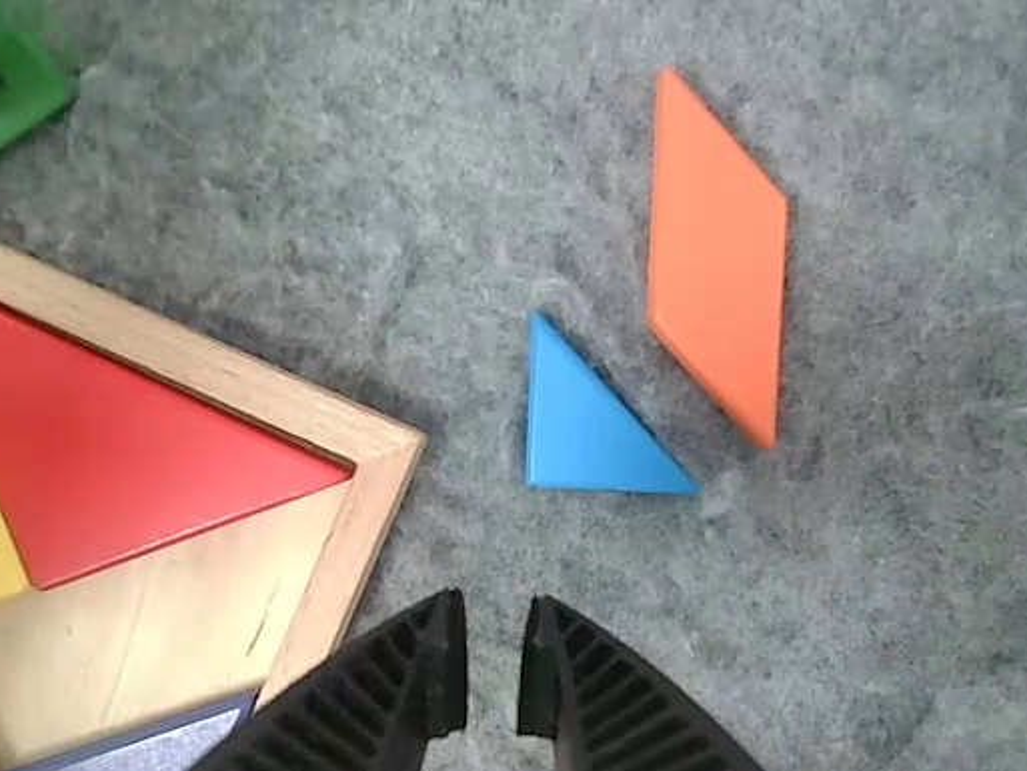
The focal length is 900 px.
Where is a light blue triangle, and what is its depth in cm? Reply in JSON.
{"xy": [585, 441], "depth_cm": 17.6}
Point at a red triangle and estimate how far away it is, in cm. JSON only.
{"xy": [109, 465], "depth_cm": 17.8}
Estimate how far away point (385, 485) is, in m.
0.178
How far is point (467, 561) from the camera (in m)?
0.188
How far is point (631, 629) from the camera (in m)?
0.187
